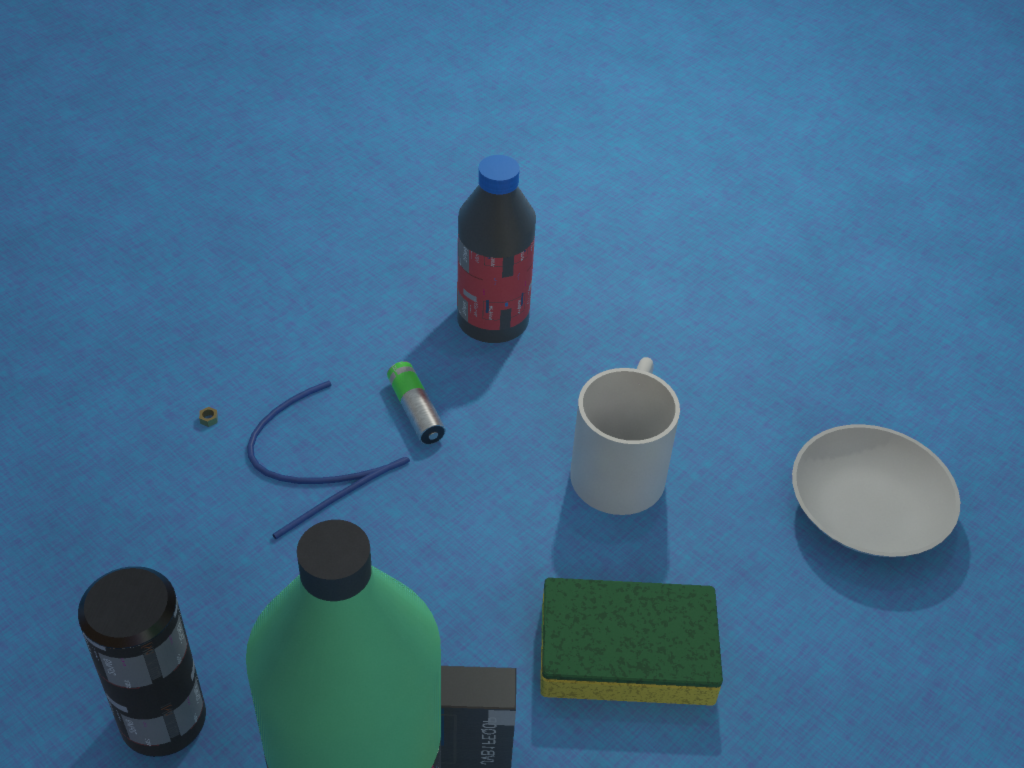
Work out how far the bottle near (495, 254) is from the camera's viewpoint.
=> The depth of the bottle near (495, 254) is 98.6 centimeters.
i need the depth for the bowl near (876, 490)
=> Judging by eye, the bowl near (876, 490) is 96.4 centimeters from the camera.
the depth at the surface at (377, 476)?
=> Seen from the camera, the surface at (377, 476) lies at a depth of 95.7 centimeters.
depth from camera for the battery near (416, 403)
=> Relative to the camera, the battery near (416, 403) sits at a depth of 98.2 centimeters.
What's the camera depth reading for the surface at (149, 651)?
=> The z-distance from the camera to the surface at (149, 651) is 72.0 centimeters.
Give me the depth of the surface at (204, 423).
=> The range from the camera to the surface at (204, 423) is 98.4 centimeters.
